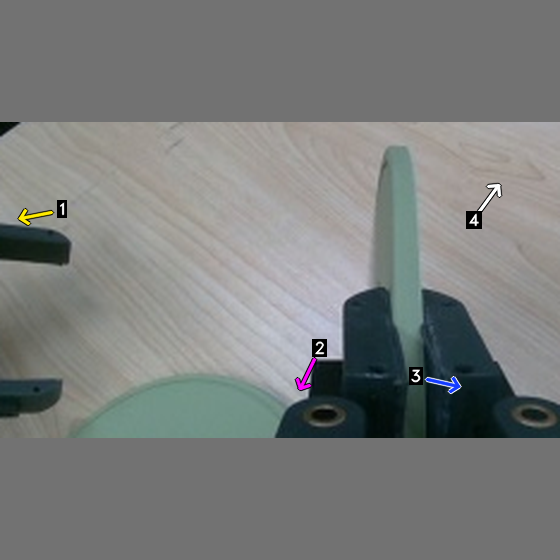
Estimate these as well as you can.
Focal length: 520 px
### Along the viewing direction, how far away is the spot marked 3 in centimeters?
Close to 7.4 centimetres.

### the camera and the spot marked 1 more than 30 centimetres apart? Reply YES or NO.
YES

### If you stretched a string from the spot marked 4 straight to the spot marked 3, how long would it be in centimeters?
They're about 25.9 centimetres apart.

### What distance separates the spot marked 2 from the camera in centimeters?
It's about 26.7 centimetres away.

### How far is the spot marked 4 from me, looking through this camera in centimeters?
I'd say 29.9 centimetres.

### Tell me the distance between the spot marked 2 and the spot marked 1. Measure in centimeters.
28.0 centimetres or so.

